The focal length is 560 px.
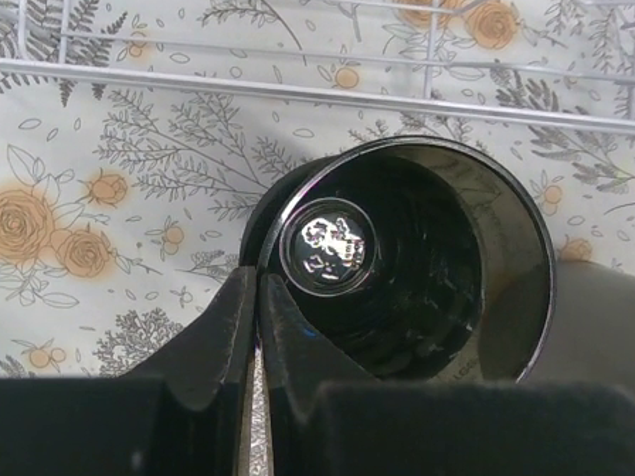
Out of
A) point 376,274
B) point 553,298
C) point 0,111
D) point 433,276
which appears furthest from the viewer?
point 0,111

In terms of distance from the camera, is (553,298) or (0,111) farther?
(0,111)

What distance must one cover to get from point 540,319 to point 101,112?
243mm

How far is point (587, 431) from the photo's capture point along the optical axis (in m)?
0.03

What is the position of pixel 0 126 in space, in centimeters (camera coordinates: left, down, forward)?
(17.5, -6.2, 29.0)

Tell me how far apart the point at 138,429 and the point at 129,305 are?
0.980ft

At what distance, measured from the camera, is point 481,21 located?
0.32 meters

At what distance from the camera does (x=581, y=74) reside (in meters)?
0.33

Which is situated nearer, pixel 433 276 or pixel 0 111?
pixel 433 276

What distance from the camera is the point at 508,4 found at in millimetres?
320

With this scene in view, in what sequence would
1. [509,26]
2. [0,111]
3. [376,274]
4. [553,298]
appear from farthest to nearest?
[509,26], [0,111], [376,274], [553,298]

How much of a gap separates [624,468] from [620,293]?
0.905ft

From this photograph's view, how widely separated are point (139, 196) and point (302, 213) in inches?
4.54

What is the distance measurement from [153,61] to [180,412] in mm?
291

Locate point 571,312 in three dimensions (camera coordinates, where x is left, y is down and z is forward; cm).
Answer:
(-12.3, 3.6, 28.3)

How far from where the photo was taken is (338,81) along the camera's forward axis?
0.31 metres

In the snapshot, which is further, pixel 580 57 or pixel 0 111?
pixel 580 57

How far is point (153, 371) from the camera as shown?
0.259ft

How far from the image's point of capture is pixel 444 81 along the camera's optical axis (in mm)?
320

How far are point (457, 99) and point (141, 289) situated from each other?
21.1 cm

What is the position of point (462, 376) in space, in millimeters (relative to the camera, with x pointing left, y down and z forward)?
(-46, 44, 184)

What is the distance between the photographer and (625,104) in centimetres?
33.7

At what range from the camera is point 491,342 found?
18.3 cm
